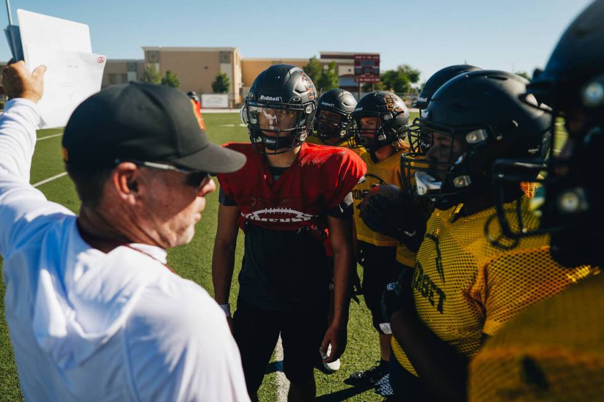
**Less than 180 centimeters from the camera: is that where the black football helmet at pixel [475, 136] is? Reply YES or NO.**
YES

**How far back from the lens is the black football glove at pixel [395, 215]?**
114.6 centimeters

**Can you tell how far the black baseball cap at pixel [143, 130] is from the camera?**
67.1 centimeters

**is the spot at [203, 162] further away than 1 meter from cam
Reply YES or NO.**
NO

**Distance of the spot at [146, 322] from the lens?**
59.1 centimeters

